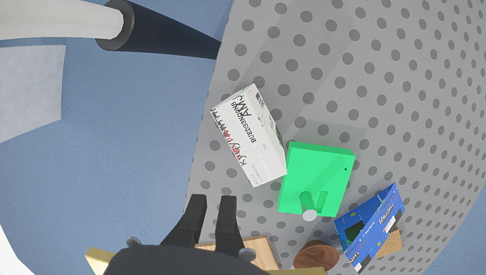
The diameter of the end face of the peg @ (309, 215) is 2 cm.
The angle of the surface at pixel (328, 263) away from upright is 31 degrees.
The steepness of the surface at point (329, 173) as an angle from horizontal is 0 degrees.
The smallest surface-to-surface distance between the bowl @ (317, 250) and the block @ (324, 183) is 6 cm.
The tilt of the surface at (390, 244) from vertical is 79 degrees.
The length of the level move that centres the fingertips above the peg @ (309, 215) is 15 cm.
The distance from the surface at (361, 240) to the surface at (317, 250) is 11 cm.
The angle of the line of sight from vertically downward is 19 degrees.
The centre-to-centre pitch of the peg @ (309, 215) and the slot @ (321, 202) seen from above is 3 cm.
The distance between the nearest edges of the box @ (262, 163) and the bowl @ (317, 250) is 19 cm.
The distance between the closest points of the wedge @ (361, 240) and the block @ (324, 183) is 3 cm.
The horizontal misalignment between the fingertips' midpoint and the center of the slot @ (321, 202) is 17 cm.
